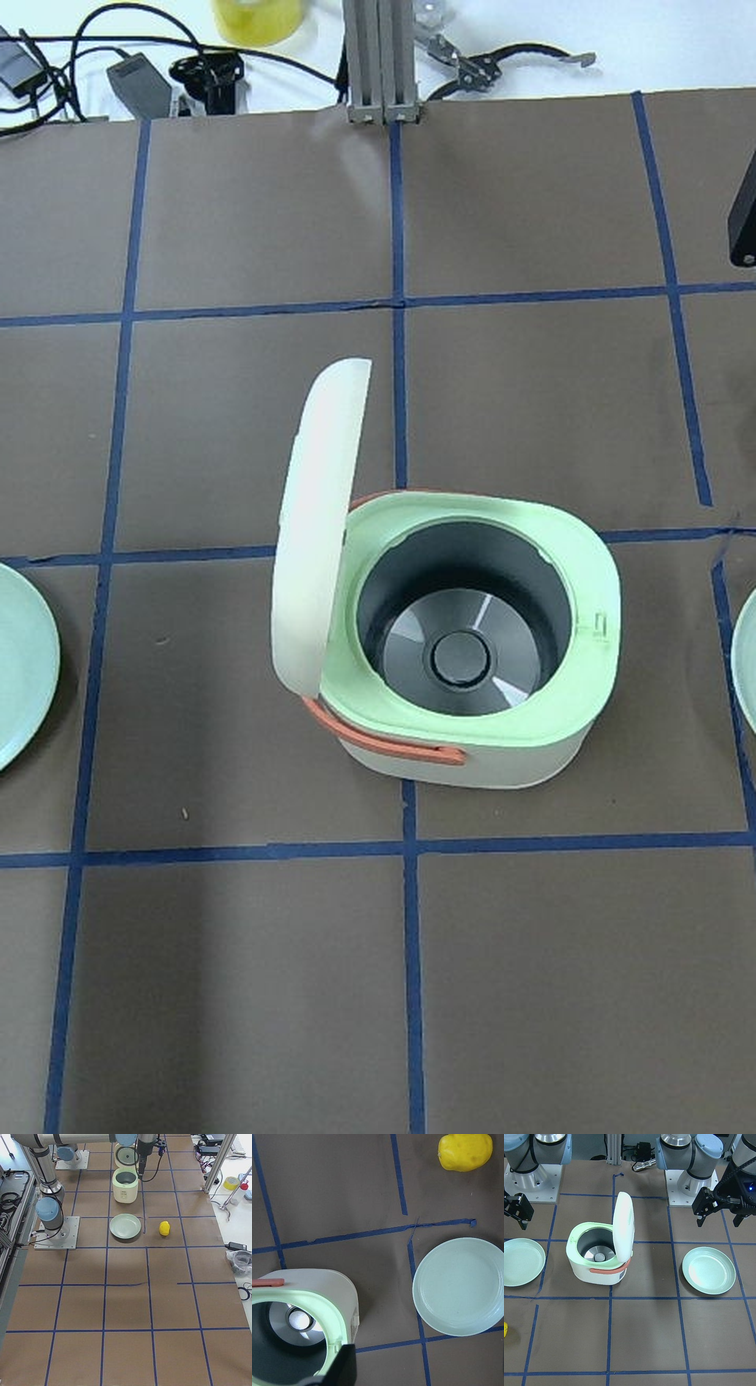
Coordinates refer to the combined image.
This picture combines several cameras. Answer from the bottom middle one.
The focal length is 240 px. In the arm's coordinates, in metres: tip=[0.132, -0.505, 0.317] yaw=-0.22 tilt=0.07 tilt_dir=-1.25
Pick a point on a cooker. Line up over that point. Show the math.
Cooker: pixel (293, 1323)
Where the gripper would land: (410, 1265)
Offset right in the image ≈ -0.208 m
Offset up in the image ≈ -0.087 m
Image right, in the arm's axes = (cos(yaw), sin(yaw)) = (cos(-0.22), sin(-0.22)) = (0.976, -0.218)
Image up, in the arm's axes = (-sin(yaw), cos(yaw)) = (0.218, 0.976)
Move = offset right × image right + offset up × image up = -0.208 × (0.976, -0.218) + (-0.087) × (0.218, 0.976) = (-0.222, -0.040) m
New position = tip + move = (0.132, -0.505) + (-0.222, -0.040) = (-0.090, -0.545) m
Length of the move = √((-0.222)² + (-0.040)²) = 0.226 m
Lined up before moving (within 0.02 m)? 0.226 ≥ 0.02, so no
